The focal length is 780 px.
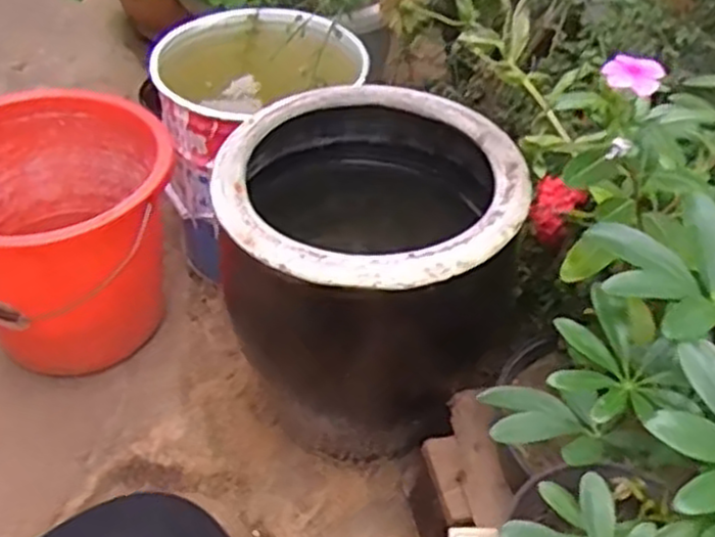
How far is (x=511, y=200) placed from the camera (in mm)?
781

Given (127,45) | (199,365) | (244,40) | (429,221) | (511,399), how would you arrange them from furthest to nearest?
(127,45) > (244,40) > (199,365) > (429,221) > (511,399)

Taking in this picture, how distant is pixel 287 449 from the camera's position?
3.262 ft

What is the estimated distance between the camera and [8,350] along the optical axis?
100.9cm

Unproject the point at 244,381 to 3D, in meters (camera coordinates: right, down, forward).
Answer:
(-0.161, 0.160, 1.092)

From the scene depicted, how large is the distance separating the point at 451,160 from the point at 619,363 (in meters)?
0.521

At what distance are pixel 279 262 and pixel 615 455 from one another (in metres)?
0.332

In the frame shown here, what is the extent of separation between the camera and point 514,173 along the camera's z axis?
0.814 m

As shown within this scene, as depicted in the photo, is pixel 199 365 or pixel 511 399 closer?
pixel 511 399

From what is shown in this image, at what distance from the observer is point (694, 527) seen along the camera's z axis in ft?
1.423

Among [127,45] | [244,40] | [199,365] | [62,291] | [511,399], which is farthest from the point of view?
[127,45]

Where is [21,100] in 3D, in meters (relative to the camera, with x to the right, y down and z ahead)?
(-0.439, -0.219, 0.997)

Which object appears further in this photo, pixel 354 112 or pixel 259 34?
pixel 259 34

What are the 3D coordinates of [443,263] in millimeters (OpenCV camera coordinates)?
(78, -4, 717)

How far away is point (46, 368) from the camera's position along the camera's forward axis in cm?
103.7

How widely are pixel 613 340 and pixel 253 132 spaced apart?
18.60 inches

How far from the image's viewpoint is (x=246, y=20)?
3.922 feet

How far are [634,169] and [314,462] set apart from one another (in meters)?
0.548

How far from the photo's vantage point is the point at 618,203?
25.39 inches

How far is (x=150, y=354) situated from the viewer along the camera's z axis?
1115 mm

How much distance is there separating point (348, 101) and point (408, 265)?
0.975 ft

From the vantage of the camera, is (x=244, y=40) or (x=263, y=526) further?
(x=244, y=40)

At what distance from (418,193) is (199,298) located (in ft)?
1.340
